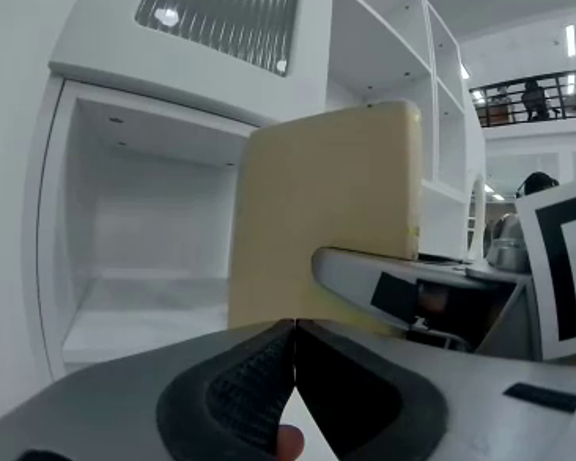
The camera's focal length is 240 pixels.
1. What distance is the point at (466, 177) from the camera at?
67.7 cm
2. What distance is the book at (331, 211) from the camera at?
16.4 cm
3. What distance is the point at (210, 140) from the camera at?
27.0 cm
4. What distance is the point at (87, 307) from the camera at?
24.6 cm
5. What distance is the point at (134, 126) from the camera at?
22.5 cm
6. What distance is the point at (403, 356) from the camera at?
7.3 cm
